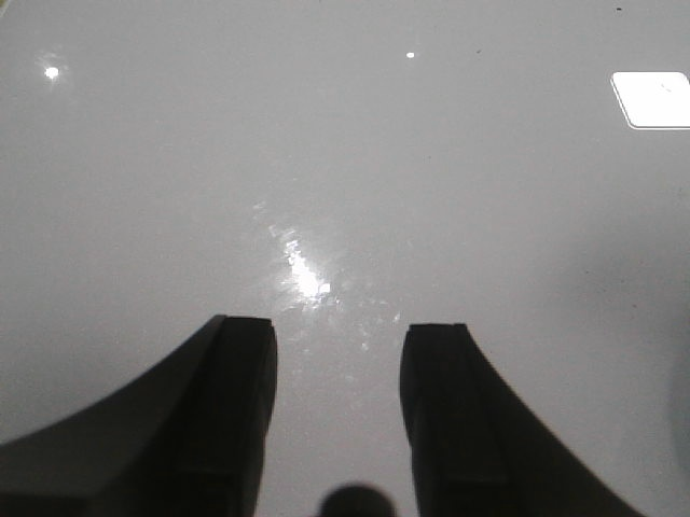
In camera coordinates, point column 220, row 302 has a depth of 35.0 cm.
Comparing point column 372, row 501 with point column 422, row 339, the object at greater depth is point column 372, row 501.
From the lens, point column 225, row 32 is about 52.1 cm away.
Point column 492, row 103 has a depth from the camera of 46.0 cm.
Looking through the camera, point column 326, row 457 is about 29.4 cm away.
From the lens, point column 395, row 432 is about 30.1 cm away.
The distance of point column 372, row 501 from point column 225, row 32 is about 43.5 cm.
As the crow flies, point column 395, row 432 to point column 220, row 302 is 13.8 cm.
